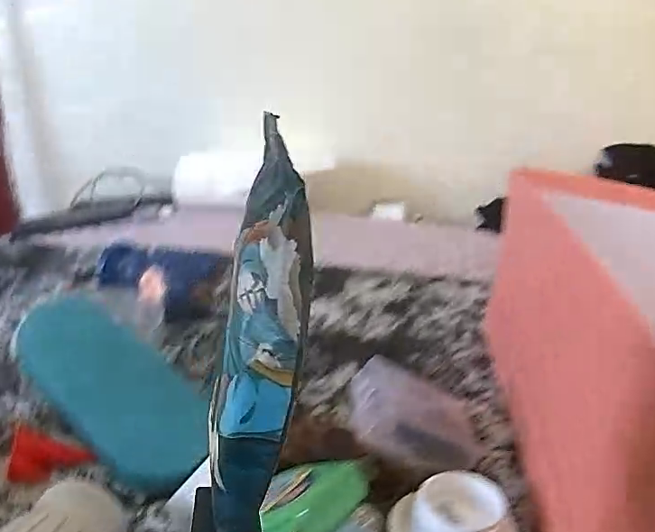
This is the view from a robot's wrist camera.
Q: I'd like to know which is nearer the camera: the point at x=339, y=330 or the white lid at x=454, y=528.
A: the white lid at x=454, y=528
Q: Does this frame include the dark teal snack packet? Answer yes or no.
A: yes
Q: Compute the depth of the teal case at x=111, y=393 in camera coordinates.
A: about 28.7 cm
Q: What is the distance between the camera and the point at x=330, y=346?
A: about 39.6 cm
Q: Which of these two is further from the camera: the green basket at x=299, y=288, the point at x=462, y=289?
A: The camera can't see the green basket from here.
